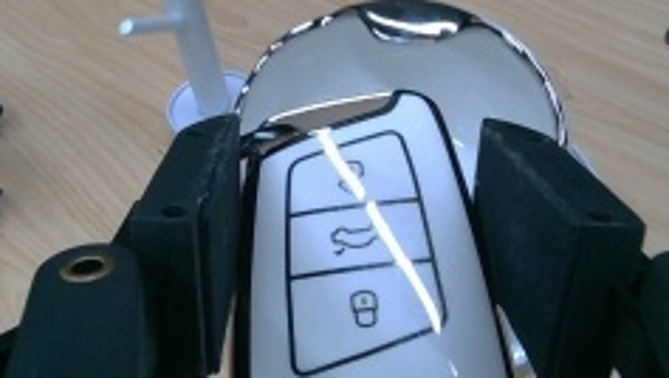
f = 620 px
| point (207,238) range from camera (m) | 0.077 |
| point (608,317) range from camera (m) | 0.079 |
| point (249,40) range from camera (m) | 0.414 |
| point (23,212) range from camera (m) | 0.344 |
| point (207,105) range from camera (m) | 0.353 |
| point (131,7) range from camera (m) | 0.451 |
